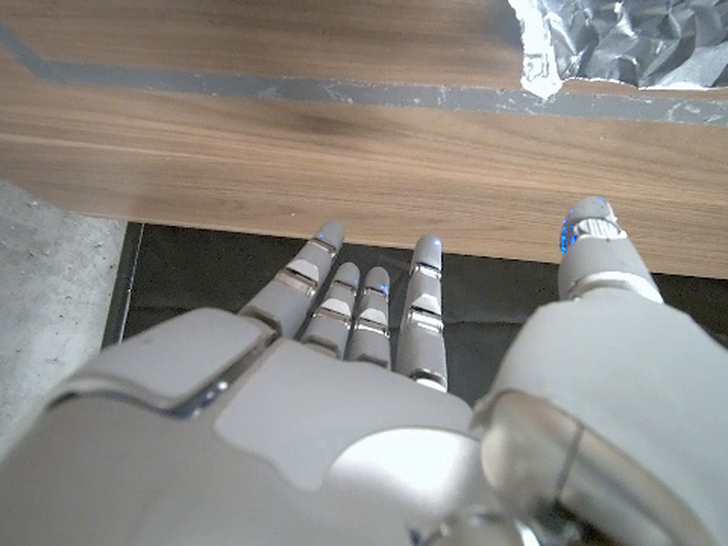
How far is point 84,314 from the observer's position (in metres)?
0.543

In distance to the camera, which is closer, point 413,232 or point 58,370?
point 413,232

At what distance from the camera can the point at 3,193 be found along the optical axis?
1.446ft

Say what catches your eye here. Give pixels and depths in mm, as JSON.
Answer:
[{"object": "foil", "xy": [709, 44], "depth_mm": 151}]

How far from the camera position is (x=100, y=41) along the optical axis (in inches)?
8.83

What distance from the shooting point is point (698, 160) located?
0.223 metres

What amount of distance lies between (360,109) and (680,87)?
18.6cm

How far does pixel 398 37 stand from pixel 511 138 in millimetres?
106

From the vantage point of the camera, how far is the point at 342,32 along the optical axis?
188mm

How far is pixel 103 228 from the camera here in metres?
0.556

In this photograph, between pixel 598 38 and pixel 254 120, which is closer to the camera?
pixel 598 38

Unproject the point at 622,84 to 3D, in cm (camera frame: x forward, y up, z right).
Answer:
(18.3, 10.0, 14.9)

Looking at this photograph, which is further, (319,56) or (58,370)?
(58,370)

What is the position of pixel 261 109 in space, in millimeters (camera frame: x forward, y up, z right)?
(255, 108, -72)

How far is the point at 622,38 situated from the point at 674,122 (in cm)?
8.2

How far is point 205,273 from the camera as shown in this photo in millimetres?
508

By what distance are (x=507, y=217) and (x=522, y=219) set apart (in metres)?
0.016

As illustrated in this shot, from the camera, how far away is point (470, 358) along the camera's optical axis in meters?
0.407
